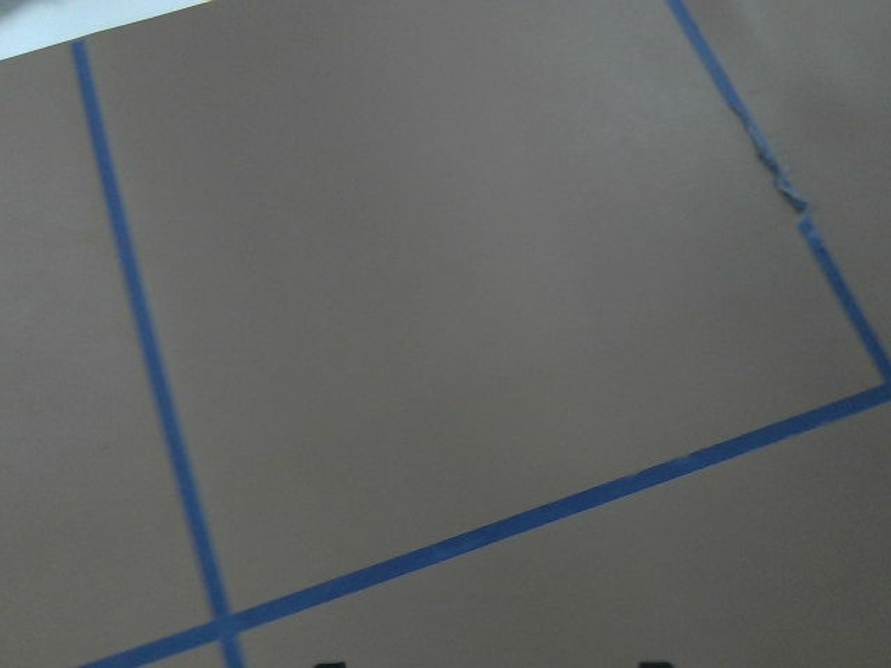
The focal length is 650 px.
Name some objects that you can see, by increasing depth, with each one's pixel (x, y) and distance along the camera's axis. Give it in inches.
1. blue tape: [351, 583], 13.6 in
2. blue tape: [185, 482], 14.2 in
3. blue tape: [808, 228], 15.7 in

